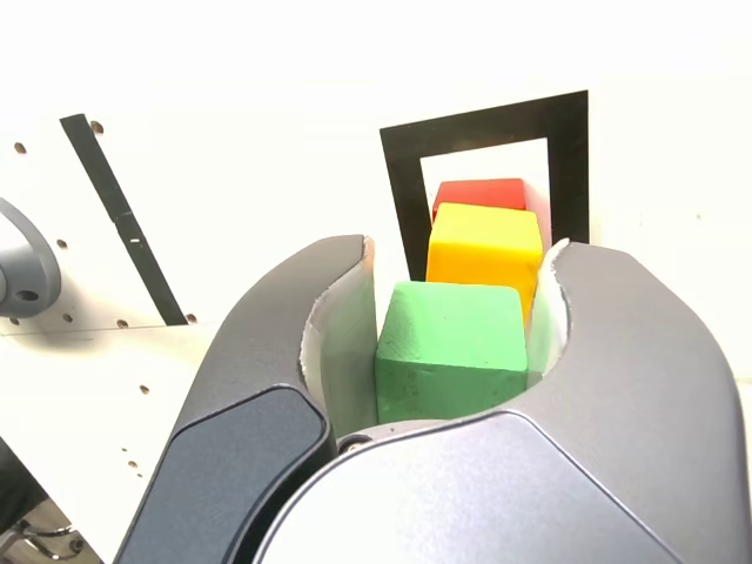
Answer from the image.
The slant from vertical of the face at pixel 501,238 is 5 degrees.
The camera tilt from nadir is 33 degrees.
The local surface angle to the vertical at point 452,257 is 88 degrees.
